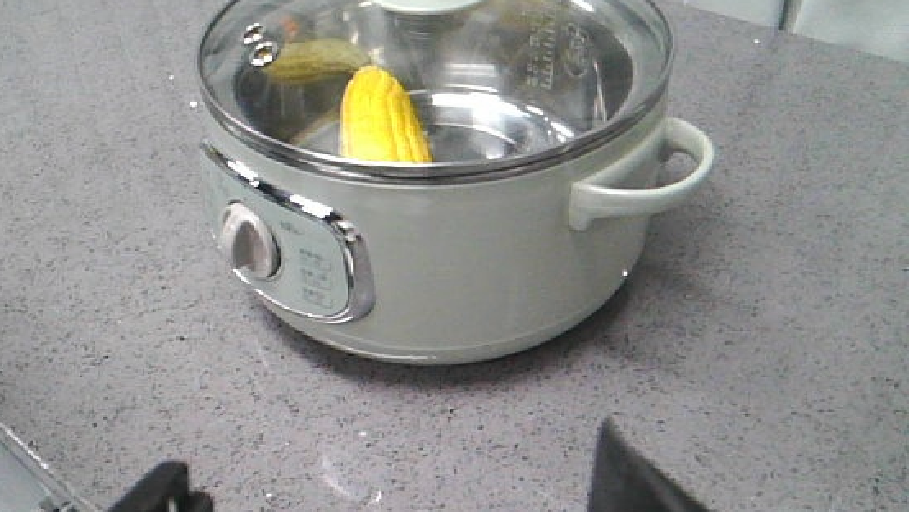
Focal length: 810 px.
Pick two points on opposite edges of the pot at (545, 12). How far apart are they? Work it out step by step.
Actual size ≈ 23.9 cm
Edges: (219, 244), (672, 39)
Apparent size = √((672 − 219)² + (244 − 39)²) = 497 px
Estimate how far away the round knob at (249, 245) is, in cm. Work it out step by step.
Actual size ≈ 4.0 cm
Edges: (221, 217), (276, 272)
Apparent size = √((276 − 221)² + (272 − 217)²) = 78 px
Distance = focal length × actual size ÷ apparent size = 810 × 4.0 ÷ 78 = 41.5 cm
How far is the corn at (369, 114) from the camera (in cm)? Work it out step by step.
Actual size ≈ 4.2 cm
Edges: (342, 114), (415, 114)
Apparent size = 415 − 342 = 73 px
Distance = focal length × actual size ÷ apparent size = 810 × 4.2 ÷ 73 = 46.6 cm
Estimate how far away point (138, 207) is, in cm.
55.5
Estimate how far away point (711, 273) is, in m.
0.479
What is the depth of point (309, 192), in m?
0.356
